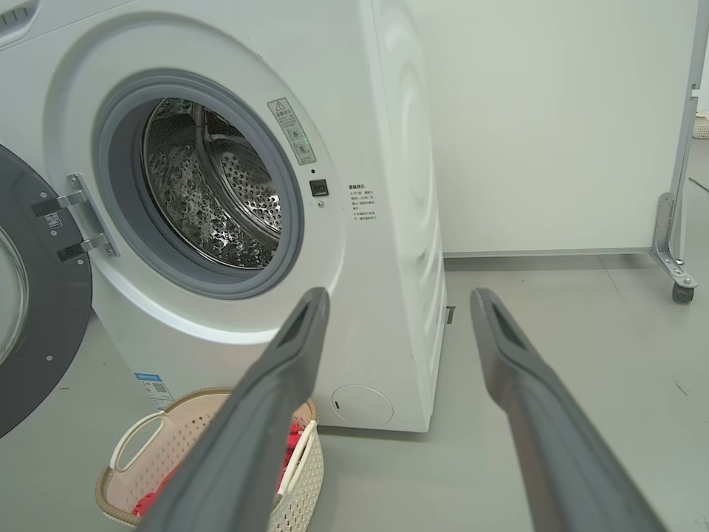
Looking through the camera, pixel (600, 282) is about ninety-three centimetres away.
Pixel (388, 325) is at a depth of fifty centimetres.
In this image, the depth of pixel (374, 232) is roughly forty-five centimetres.
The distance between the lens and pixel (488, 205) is ninety-eight centimetres.
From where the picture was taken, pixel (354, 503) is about fifty-three centimetres away.
